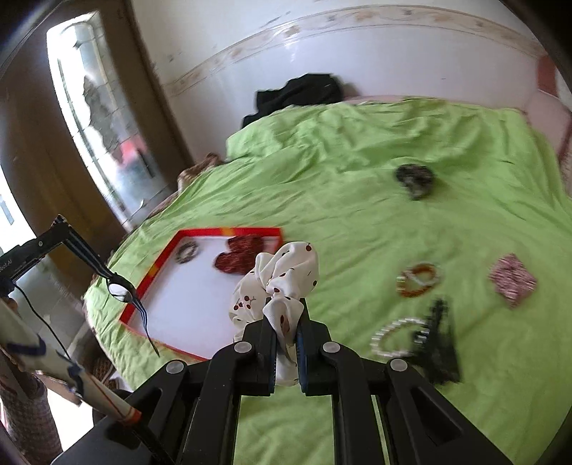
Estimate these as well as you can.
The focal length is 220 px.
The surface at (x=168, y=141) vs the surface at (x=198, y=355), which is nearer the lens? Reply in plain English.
The surface at (x=198, y=355) is in front.
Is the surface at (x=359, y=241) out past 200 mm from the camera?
Yes
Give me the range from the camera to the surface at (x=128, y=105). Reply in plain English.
Roughly 773 mm.
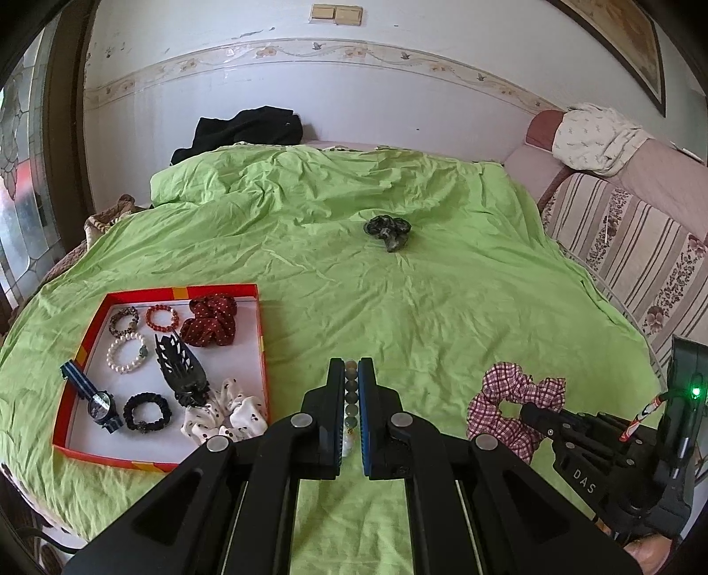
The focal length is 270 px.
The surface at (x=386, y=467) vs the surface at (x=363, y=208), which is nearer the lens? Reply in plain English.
The surface at (x=386, y=467) is in front.
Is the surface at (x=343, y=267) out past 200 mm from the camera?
Yes
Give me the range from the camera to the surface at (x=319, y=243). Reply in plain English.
Roughly 548 mm.
